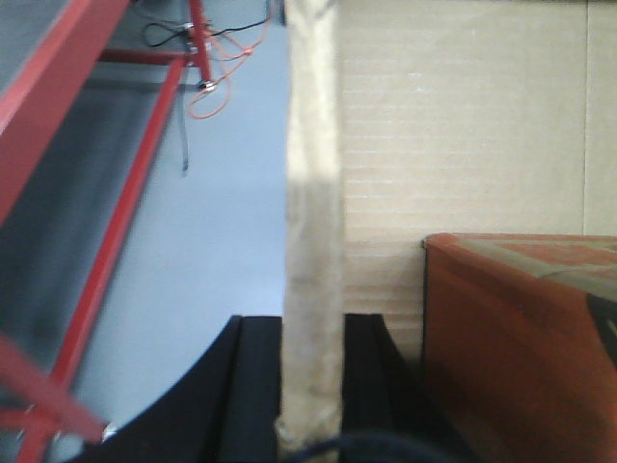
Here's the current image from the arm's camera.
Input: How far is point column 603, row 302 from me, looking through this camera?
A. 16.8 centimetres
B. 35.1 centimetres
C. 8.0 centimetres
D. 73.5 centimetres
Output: A
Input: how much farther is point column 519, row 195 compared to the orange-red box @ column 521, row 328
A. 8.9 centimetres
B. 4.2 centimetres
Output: B
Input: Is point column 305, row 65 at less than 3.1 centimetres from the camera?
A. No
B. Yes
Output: A
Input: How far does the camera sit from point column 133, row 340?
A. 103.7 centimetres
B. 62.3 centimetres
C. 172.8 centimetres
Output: A
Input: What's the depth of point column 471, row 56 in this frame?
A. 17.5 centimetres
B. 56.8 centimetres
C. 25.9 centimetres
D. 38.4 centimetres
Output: C
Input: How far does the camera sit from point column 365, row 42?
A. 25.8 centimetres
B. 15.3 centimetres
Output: A
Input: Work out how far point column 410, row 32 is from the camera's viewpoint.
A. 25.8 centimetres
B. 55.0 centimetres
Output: A
